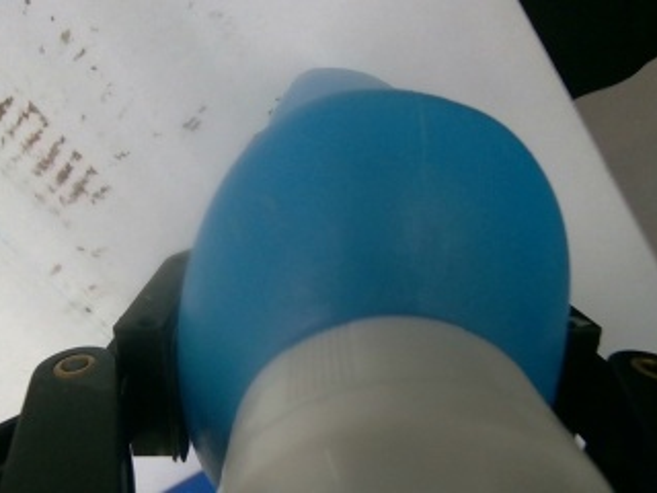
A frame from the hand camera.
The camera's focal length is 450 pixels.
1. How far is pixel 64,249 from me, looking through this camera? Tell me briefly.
Looks like 10.0 inches.
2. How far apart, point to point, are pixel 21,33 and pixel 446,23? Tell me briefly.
Around 8.4 inches, point to point.
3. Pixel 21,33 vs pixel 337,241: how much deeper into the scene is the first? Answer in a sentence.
Pixel 21,33 sits 5.7 inches further back.
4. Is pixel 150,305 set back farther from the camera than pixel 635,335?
Nope.
